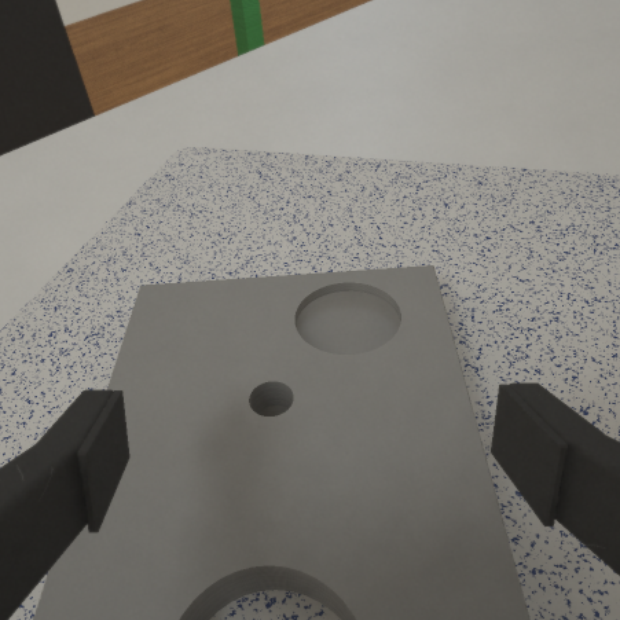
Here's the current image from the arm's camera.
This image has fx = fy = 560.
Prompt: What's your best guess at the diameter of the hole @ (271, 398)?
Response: 1.5 cm

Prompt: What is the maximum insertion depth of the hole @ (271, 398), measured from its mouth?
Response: 1.3 cm

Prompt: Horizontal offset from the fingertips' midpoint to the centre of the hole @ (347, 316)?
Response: 7.4 cm

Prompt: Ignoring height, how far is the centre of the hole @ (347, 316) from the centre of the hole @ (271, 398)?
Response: 4.6 cm

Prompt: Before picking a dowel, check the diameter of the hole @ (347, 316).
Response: 3.9 cm

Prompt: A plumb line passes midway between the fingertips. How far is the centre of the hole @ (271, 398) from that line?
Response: 3.8 cm

